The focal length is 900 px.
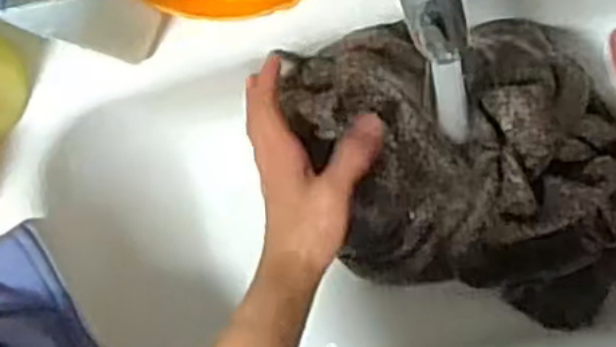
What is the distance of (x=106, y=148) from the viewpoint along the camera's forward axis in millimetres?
677

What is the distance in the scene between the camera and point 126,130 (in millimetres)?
690

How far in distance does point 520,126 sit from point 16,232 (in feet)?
1.13

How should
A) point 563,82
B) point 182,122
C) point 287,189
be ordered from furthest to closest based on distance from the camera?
point 182,122, point 563,82, point 287,189

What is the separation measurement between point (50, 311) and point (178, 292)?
5.42 inches

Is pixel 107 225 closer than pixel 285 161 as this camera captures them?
No

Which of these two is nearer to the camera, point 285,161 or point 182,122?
point 285,161

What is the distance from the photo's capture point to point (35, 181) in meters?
0.62

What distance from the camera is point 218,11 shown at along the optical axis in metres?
0.58

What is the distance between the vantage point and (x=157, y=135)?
0.71m

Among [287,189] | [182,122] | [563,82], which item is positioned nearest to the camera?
[287,189]

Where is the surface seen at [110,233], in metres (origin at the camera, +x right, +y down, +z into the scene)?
(-0.149, 0.045, 0.677)

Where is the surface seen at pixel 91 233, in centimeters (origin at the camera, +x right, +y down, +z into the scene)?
(-16.1, 4.5, 66.7)

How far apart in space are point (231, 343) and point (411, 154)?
0.18 meters

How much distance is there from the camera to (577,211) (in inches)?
24.23

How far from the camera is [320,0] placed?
600 millimetres

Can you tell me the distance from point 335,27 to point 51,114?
0.20 m

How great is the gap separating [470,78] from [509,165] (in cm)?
6.5

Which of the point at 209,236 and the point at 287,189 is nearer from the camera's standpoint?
the point at 287,189

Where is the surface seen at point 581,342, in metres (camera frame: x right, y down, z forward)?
(0.209, 0.129, 0.697)

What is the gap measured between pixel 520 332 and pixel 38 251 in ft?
1.22

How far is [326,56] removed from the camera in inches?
24.63

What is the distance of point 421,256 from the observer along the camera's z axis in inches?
26.12
